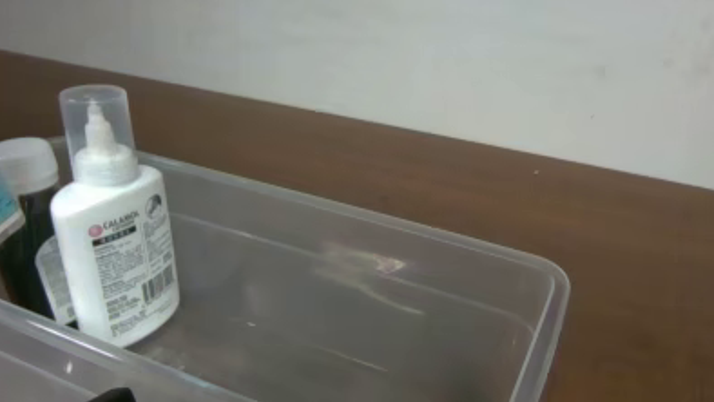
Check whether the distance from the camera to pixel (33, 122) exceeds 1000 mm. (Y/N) N.
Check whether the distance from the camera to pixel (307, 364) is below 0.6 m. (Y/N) Y.
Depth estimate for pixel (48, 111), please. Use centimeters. 72.1 cm or so.
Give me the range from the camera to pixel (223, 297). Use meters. About 0.375 m from the camera.
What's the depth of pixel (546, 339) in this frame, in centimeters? It's roughly 22.3 cm from the lens.
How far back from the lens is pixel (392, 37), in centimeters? About 64.5 cm.
